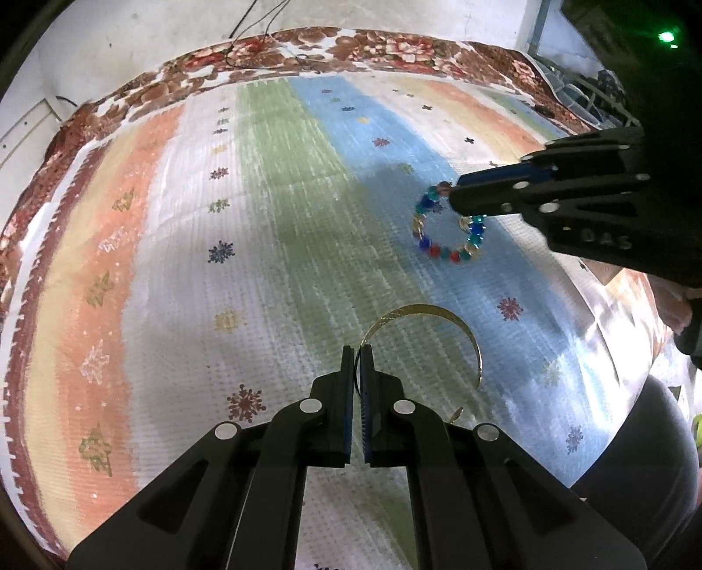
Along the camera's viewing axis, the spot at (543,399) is 14 centimeters out.
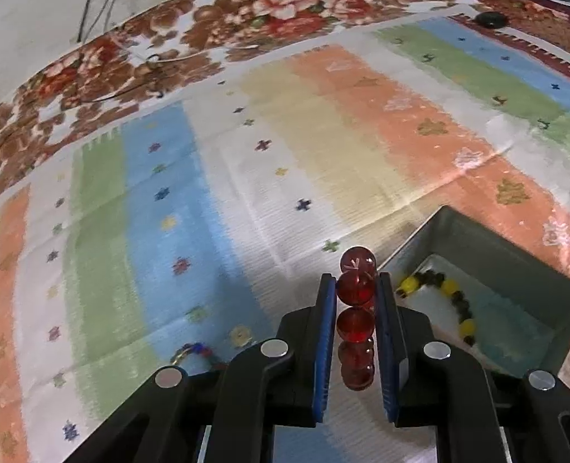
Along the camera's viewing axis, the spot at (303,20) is 68 centimeters out.
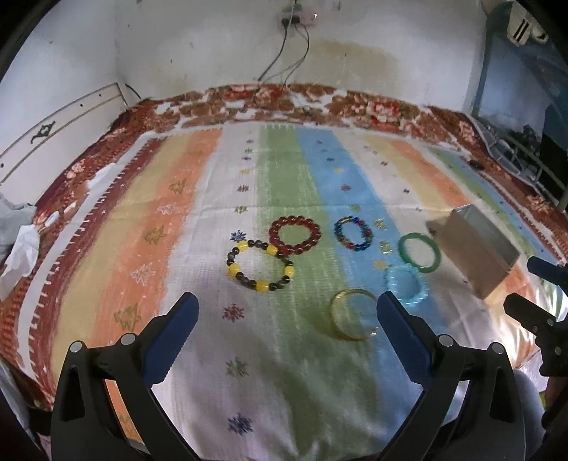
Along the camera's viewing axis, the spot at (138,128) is 64 centimeters out.
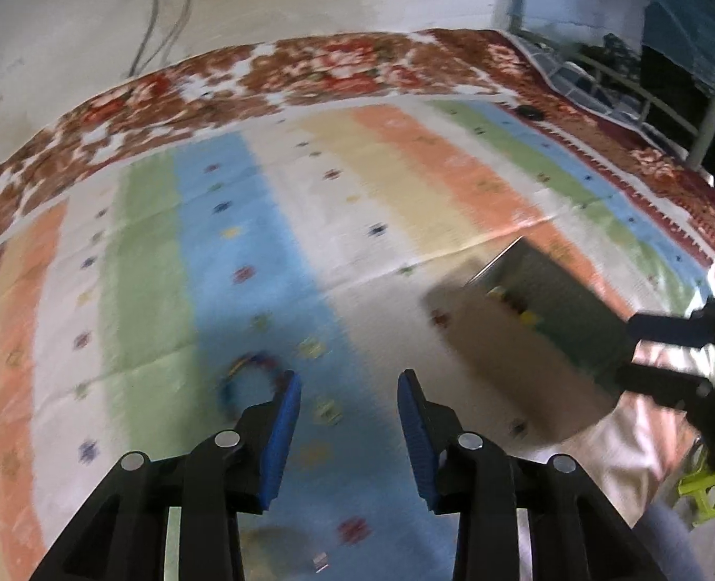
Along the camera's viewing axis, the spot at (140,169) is 42 centimeters out.
